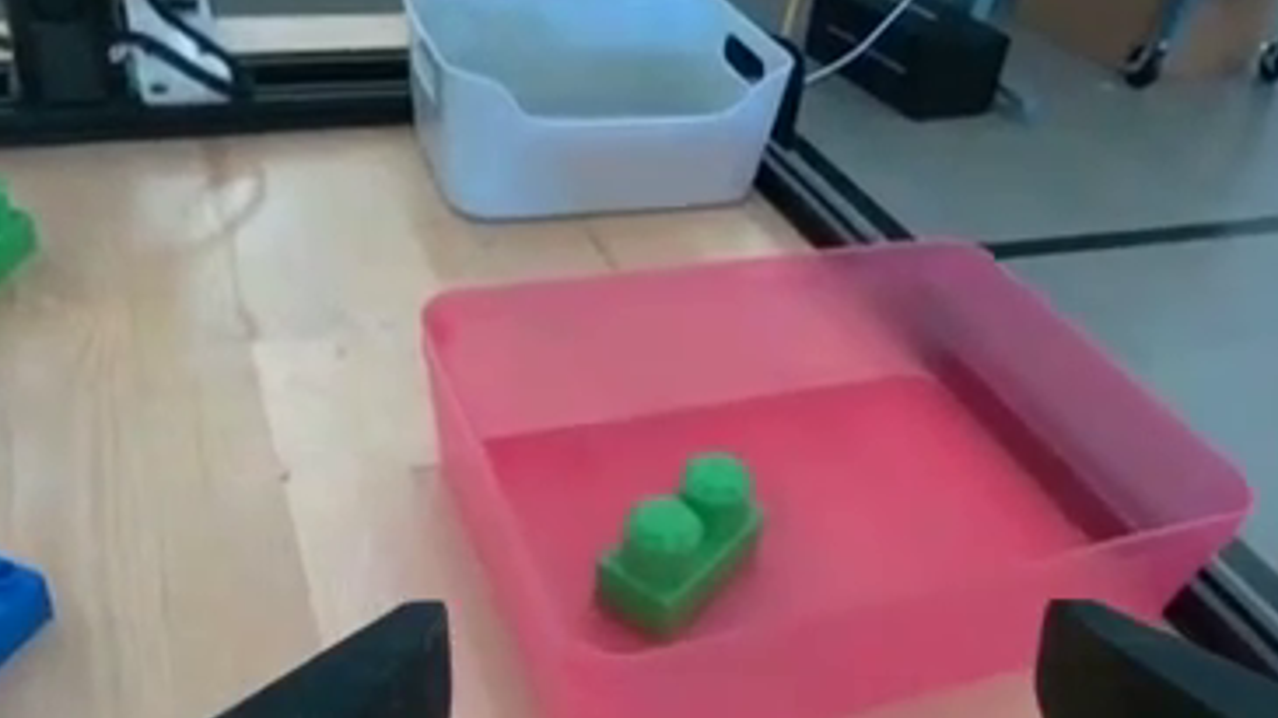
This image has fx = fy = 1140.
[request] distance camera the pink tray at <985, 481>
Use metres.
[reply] About 0.461 metres.
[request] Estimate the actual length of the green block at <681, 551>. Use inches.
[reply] 2.5 inches or so.
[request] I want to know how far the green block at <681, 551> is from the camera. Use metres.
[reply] It's roughly 0.363 metres from the lens.
